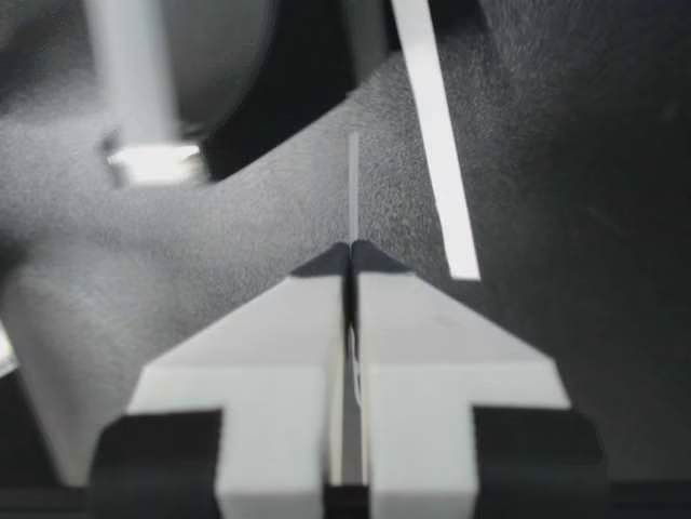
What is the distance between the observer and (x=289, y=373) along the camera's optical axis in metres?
0.066

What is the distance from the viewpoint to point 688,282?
0.152 m

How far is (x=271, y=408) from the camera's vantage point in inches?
2.46

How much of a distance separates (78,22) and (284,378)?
0.214 m

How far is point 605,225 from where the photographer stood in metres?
0.157

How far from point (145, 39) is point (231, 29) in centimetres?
1.6

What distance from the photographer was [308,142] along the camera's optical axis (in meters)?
0.197

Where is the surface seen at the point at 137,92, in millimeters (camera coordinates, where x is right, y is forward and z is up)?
(-39, 132, 34)

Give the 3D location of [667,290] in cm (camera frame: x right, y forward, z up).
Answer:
(7.4, 15.5, -0.5)

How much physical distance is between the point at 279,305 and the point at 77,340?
11.29 inches

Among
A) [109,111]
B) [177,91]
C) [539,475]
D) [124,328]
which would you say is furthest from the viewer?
[124,328]

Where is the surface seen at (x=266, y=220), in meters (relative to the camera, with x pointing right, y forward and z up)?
(-0.025, 0.223, 0.016)

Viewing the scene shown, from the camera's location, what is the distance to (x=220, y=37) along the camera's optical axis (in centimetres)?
13.0

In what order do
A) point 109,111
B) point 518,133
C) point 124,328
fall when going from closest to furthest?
1. point 518,133
2. point 109,111
3. point 124,328

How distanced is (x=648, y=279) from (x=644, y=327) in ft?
0.042

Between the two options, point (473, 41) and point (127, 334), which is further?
point (127, 334)

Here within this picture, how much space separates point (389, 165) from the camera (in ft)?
0.605

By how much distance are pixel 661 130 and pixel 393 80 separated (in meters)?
0.064

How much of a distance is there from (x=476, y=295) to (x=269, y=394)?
131 millimetres

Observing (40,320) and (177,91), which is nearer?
(177,91)

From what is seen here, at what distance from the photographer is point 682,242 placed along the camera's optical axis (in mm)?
149

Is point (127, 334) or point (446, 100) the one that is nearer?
point (446, 100)

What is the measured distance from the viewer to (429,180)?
17.9cm
